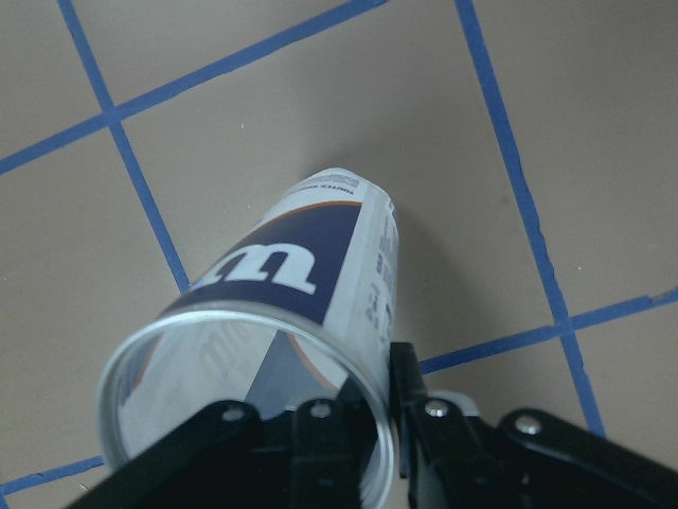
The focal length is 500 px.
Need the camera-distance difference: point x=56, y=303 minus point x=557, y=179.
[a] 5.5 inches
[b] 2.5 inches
[b]
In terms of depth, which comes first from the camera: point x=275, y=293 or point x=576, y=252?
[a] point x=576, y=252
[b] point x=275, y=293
[b]
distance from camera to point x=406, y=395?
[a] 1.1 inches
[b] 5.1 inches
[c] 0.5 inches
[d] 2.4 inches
[b]
